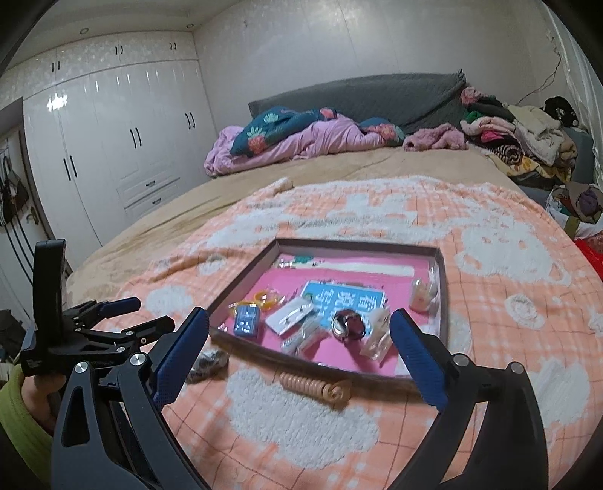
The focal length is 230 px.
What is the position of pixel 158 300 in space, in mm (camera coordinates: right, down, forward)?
(-296, 111, 410)

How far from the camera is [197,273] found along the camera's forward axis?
1.588 feet

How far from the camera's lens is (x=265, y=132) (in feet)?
4.772

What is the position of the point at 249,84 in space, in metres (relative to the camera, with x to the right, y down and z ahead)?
(-0.581, -1.890, 2.147)

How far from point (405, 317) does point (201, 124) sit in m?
3.135

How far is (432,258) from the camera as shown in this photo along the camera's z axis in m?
0.325

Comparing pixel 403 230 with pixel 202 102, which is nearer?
pixel 403 230

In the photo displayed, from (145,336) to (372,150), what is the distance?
1.521 metres

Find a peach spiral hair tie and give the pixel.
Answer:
(318, 388)

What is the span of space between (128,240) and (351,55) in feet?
7.600

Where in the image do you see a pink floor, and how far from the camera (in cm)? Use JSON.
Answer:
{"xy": [358, 274], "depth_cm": 36.1}

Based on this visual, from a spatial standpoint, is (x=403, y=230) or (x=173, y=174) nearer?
(x=403, y=230)

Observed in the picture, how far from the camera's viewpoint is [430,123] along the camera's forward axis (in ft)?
4.883

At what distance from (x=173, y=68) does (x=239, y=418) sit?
3.235 m

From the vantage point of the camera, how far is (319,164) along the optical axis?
122.8 centimetres

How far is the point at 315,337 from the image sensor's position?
0.859ft

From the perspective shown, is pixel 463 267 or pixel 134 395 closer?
pixel 134 395

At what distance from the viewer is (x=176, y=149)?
2.203m

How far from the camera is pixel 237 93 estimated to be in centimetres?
226.4
